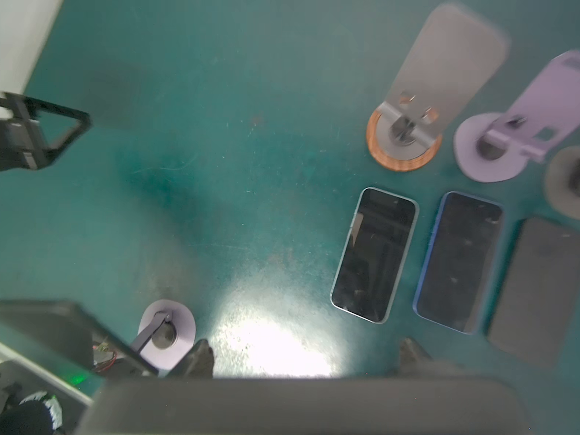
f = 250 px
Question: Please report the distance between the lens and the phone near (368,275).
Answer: ~30.9 cm

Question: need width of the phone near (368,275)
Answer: ~7.3 cm

